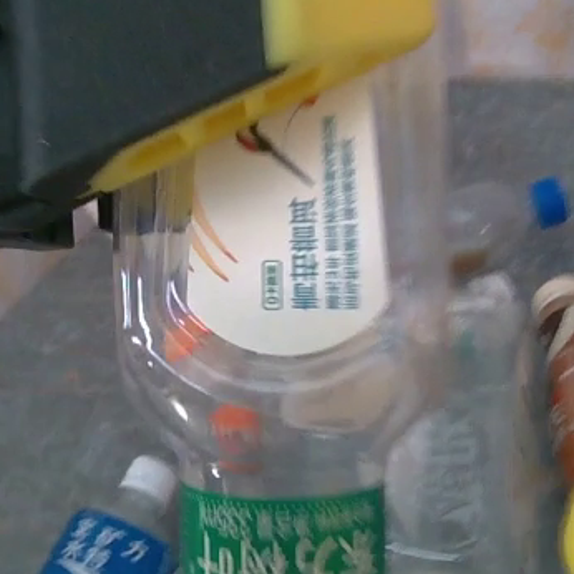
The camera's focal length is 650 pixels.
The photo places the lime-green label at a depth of 10.9 cm.
